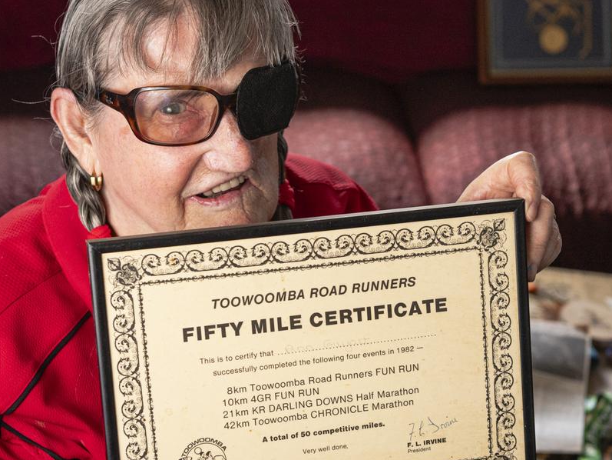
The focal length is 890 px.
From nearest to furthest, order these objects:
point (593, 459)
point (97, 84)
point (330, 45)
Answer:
1. point (97, 84)
2. point (593, 459)
3. point (330, 45)

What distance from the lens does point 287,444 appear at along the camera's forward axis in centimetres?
92

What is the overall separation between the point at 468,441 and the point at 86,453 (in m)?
0.44

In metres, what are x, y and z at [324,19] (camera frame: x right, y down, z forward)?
(0.05, -0.61, 2.57)

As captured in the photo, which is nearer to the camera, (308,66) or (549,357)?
(549,357)

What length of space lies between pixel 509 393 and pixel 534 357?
2.32 feet

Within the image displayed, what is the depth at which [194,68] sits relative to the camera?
3.23 ft

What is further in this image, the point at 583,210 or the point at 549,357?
the point at 583,210

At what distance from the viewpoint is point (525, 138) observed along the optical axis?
7.25 feet

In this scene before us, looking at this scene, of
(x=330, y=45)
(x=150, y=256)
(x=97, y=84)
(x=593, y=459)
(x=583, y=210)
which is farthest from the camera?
(x=330, y=45)

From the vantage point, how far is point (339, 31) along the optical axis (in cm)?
258

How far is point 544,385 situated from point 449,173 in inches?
27.7

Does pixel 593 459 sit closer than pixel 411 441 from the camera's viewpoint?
No

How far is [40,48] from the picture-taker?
253 centimetres

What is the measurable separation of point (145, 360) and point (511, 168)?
1.55ft

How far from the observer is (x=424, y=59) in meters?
2.61

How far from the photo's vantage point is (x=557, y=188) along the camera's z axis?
207 cm

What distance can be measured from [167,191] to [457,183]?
46.7 inches

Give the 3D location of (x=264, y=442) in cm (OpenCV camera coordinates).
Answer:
(-4, 22, 91)

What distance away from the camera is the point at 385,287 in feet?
2.96

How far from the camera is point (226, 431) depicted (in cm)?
90

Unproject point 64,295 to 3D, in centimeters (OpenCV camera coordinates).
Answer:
(-28, 8, 106)

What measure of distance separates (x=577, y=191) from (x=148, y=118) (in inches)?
53.2
